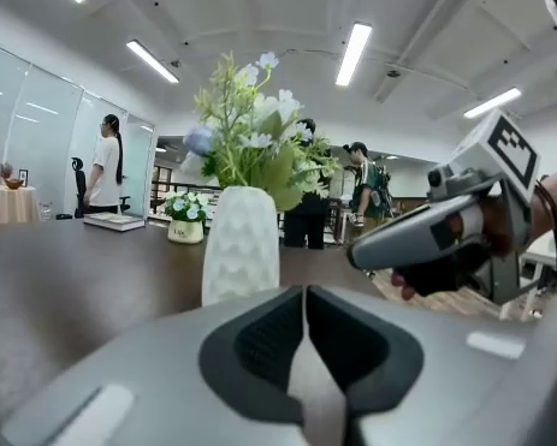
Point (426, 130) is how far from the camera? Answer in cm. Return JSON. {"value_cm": 308.6}
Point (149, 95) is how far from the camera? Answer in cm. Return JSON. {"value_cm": 316.0}
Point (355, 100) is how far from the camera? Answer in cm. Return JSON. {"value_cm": 317.2}
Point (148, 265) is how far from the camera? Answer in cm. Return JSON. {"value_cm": 41.1}
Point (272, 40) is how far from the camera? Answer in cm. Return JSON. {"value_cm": 224.1}
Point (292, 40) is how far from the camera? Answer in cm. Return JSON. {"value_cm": 217.6}
